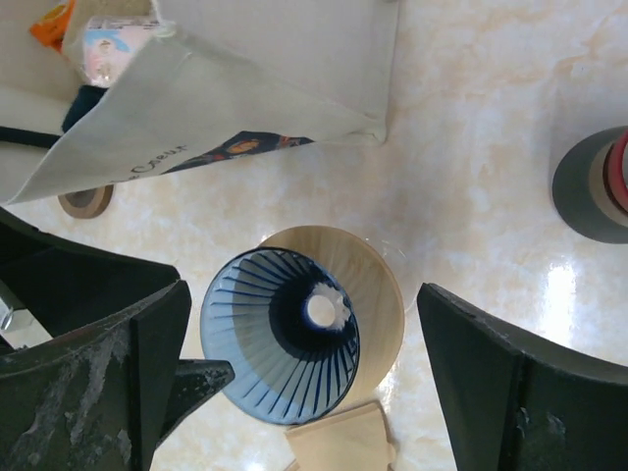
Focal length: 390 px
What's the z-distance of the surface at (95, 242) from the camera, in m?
0.531 meters
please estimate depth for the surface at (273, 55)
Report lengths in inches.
8.2 inches
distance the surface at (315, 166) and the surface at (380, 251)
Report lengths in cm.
11.1 centimeters
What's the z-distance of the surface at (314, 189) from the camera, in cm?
40.4 centimeters
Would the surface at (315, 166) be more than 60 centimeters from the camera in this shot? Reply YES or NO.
NO
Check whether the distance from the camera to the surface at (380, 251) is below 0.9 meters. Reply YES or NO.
YES
